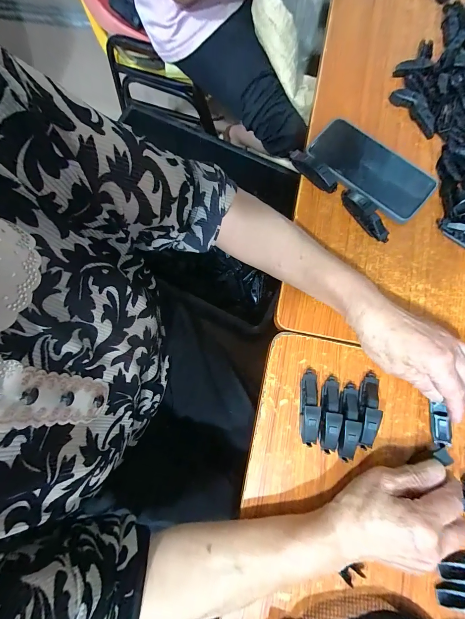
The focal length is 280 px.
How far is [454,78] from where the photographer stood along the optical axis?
0.381 metres

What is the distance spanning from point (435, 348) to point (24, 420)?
0.347m

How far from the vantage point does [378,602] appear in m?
0.290

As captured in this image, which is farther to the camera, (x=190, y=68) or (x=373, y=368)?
(x=190, y=68)

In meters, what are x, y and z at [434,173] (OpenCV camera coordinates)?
(0.271, -0.183, 0.374)

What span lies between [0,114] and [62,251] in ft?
0.273

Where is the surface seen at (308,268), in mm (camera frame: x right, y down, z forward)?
(84, -46, 308)

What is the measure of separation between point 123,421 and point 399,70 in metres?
0.597

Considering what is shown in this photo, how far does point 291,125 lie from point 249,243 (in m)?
0.502

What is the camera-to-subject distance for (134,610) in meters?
0.252

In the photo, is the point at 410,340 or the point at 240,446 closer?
the point at 410,340

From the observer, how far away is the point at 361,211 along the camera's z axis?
0.358 m

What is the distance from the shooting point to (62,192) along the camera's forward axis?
0.615 ft

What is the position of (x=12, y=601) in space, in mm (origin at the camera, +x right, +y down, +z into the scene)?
(-149, 198, 189)

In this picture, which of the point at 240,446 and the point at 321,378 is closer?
the point at 321,378

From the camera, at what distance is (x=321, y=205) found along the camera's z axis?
373mm

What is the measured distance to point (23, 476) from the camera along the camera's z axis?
0.633ft

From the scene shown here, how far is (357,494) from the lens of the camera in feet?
0.887

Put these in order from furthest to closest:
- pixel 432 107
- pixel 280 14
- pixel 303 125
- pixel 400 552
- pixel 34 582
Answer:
pixel 303 125 → pixel 280 14 → pixel 432 107 → pixel 400 552 → pixel 34 582

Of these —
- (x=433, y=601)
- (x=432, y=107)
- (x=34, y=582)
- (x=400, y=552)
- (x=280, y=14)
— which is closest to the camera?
(x=34, y=582)

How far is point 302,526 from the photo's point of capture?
0.895ft

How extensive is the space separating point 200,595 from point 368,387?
0.862 feet

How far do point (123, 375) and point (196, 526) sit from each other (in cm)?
17.8
